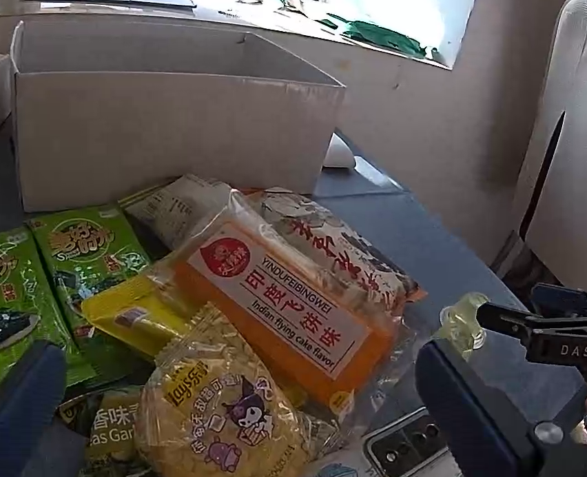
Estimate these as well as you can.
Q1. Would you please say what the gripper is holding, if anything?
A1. The gripper does not appear to be holding anything.

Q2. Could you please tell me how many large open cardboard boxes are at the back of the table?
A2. One box

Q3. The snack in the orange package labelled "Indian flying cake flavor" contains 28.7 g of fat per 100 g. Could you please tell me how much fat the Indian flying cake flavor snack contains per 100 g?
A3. It contains 28.7 g of fat per 100 g.

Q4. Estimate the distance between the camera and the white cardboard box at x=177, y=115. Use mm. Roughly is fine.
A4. 309

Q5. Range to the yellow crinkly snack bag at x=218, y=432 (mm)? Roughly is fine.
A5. 165

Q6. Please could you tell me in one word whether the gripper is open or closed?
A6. Open

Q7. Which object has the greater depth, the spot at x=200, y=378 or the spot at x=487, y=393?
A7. spot at x=200, y=378

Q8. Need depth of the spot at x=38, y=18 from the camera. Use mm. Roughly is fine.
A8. 405

